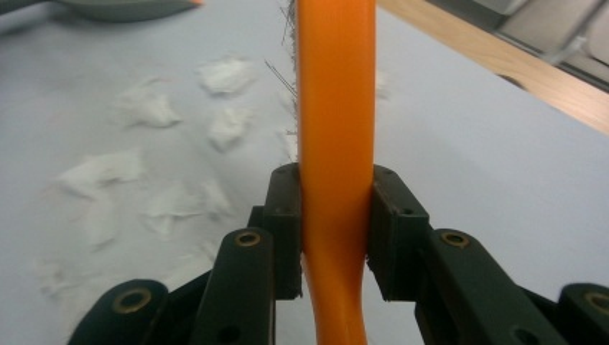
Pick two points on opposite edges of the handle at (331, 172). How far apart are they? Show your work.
True size: about 2.1 cm
Edge pixels: (300, 172), (372, 172)
Size in pixels = 372 - 300 = 72 px
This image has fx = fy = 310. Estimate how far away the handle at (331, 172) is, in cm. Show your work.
Distance = focal length * true size / size in pixels = 310 * 2.1 / 72 = 9.0 cm
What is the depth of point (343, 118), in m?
0.086
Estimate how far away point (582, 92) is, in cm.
35.8
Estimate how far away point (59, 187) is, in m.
0.248
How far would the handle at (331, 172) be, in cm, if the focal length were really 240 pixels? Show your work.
Distance = focal length * true size / size in pixels = 240 * 2.1 / 72 = 7.0 cm
